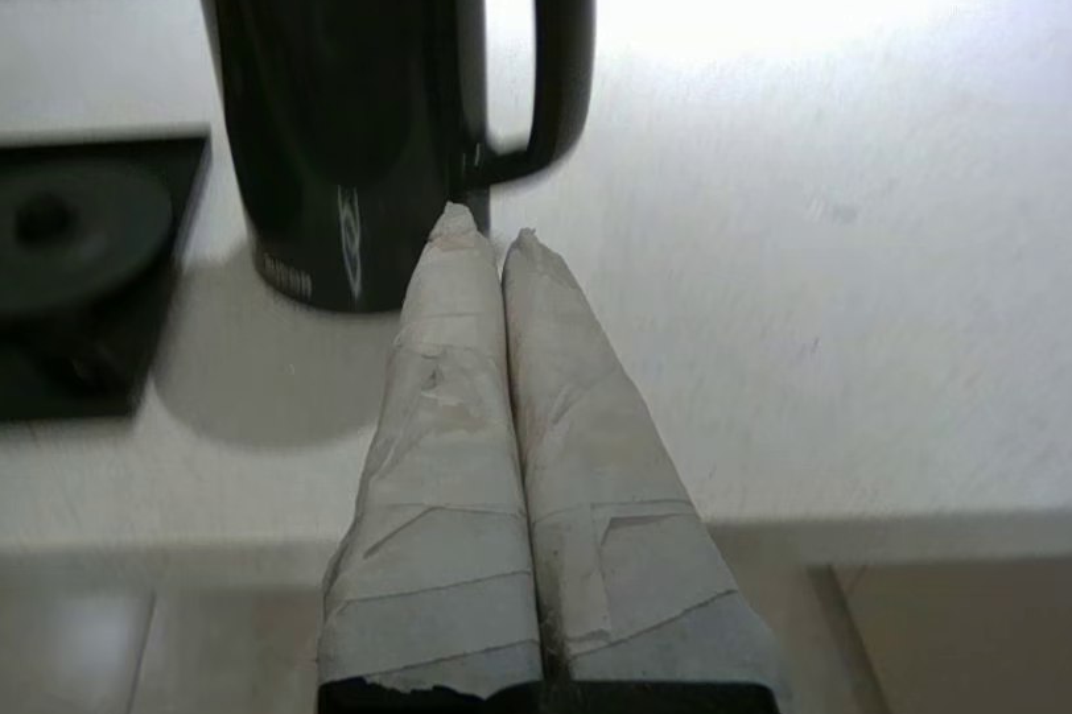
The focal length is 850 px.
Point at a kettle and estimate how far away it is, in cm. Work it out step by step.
Position in the image: (354, 44)
Edge pixels: (218, 80), (590, 80)
Apparent size = 590 - 218 = 372 px
Actual size ≈ 16.4 cm
Distance = focal length * actual size / apparent size = 850 * 16.4 / 372 = 37.5 cm
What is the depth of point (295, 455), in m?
0.387
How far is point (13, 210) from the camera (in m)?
0.492
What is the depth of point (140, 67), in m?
0.651
